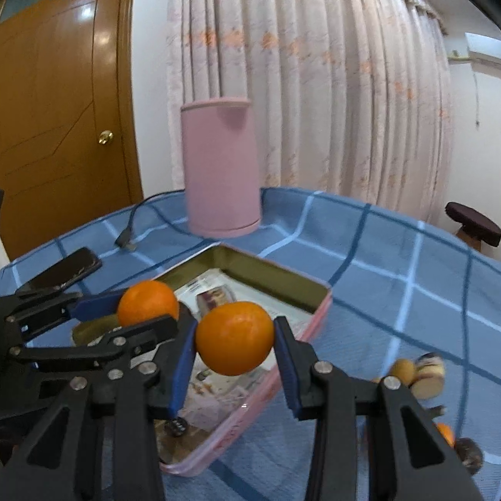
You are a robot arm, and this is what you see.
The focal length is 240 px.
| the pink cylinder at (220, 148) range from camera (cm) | 32.3 |
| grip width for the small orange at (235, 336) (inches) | 1.5 |
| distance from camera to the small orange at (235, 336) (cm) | 10.1 |
